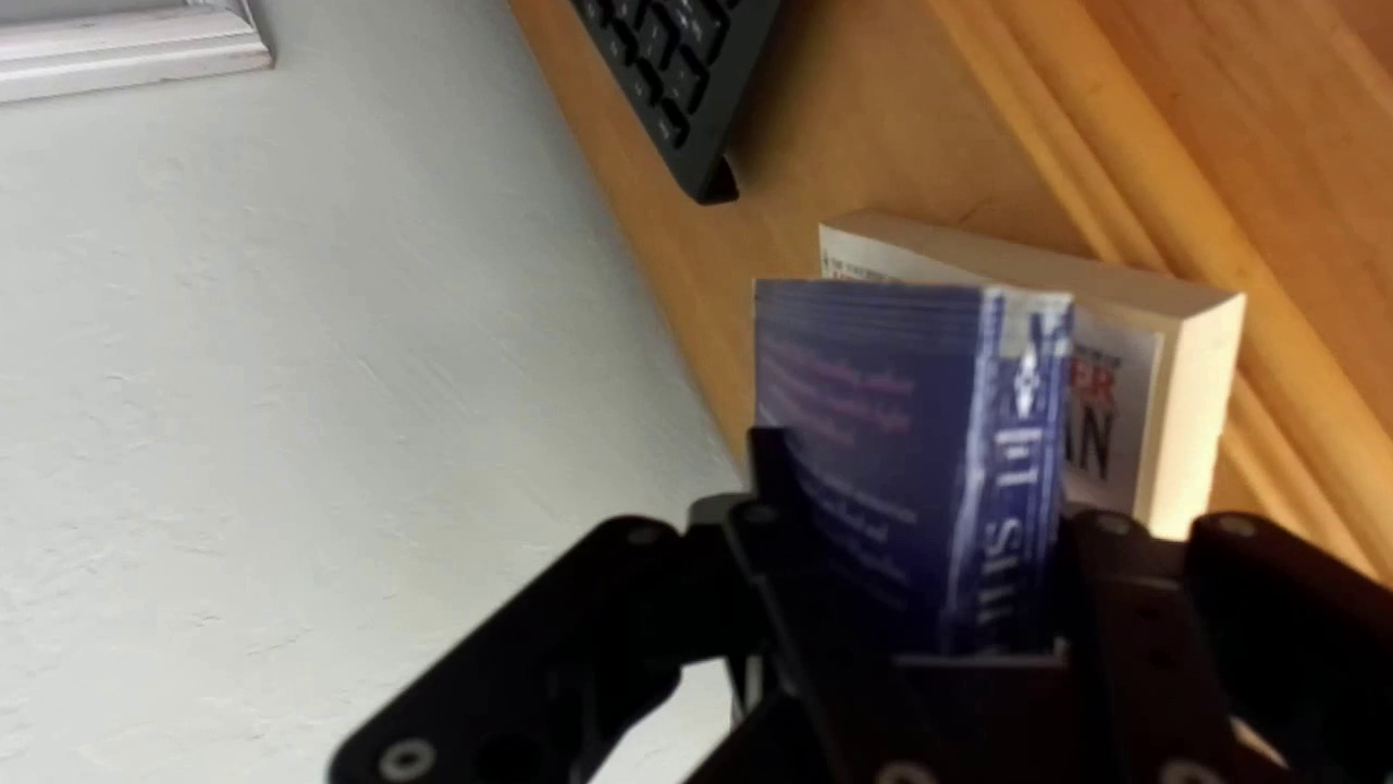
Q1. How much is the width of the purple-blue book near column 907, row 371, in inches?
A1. Around 1.8 inches across.

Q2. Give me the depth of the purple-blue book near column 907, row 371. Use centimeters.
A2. It's roughly 11.6 centimeters from the lens.

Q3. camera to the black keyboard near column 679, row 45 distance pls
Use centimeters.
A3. Looks like 24.1 centimeters.

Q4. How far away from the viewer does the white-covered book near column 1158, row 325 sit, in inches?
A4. Its depth is about 5.7 inches.

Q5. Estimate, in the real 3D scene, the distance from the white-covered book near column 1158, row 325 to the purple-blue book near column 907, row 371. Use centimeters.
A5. Best guess: 6.0 centimeters.

